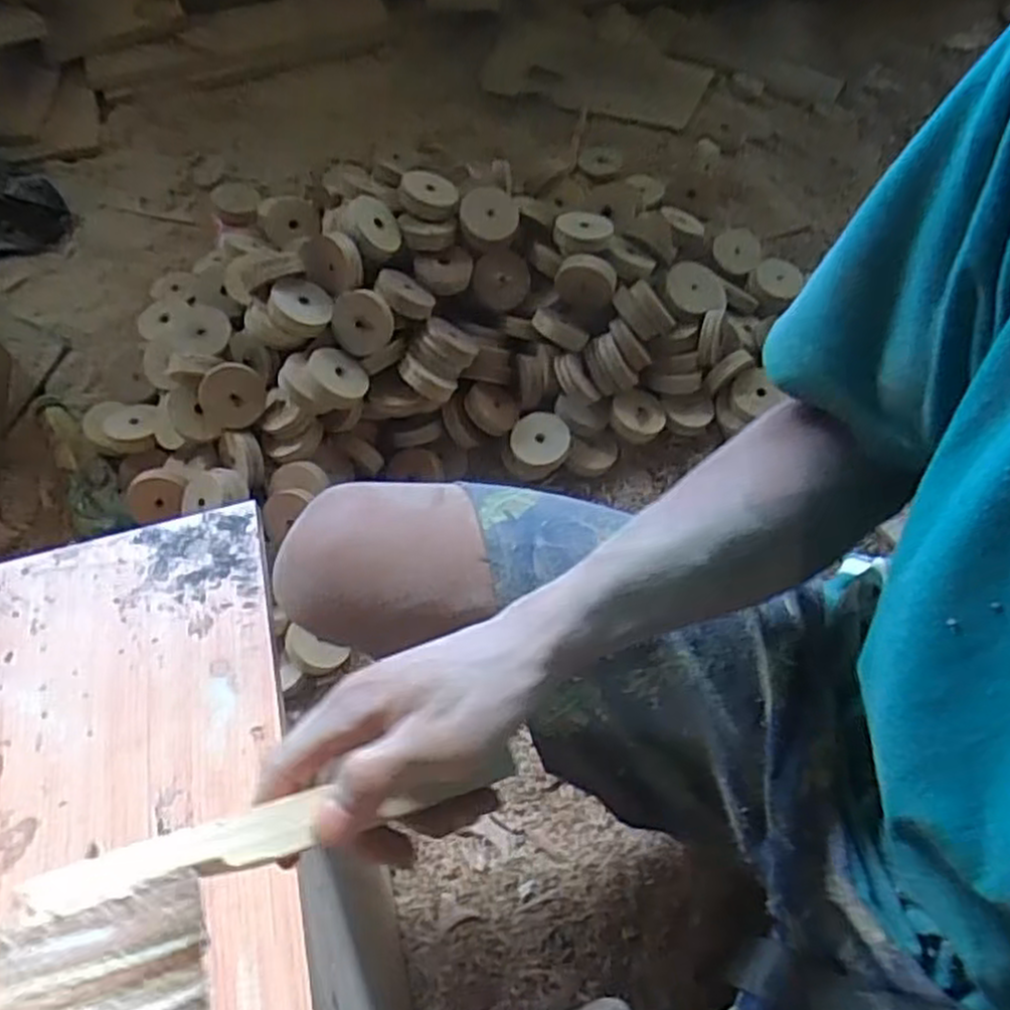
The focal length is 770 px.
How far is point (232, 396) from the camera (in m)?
0.750
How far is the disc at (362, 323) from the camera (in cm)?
76.4
